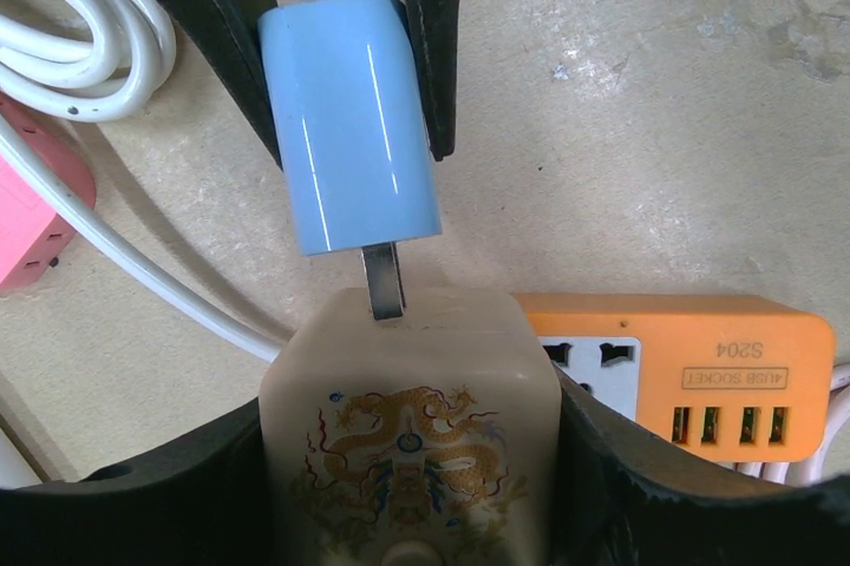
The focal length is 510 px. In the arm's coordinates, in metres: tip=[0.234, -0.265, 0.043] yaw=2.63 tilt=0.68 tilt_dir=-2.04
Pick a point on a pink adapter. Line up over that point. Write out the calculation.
Pink adapter: pixel (10, 235)
Where the gripper would land: (430, 370)
Error right in the image ~ -0.134 m
Error up in the image ~ 0.038 m
Image right, in the arm's axes = (cos(yaw), sin(yaw)) = (cos(2.63), sin(2.63)) = (-0.872, 0.490)
Image up, in the arm's axes = (-sin(yaw), cos(yaw)) = (-0.490, -0.872)
Move = error right * image right + error up * image up = -0.134 * (-0.872, 0.490) + 0.038 * (-0.490, -0.872) = (0.098, -0.099) m
Target = tip + move = (0.234, -0.265) + (0.098, -0.099) = (0.332, -0.364) m
Distance to move = sqrt(0.098**2 + (-0.099)**2) = 0.139 m
Lined up before the move (within 0.02 m)? 0.139 >= 0.02, so no
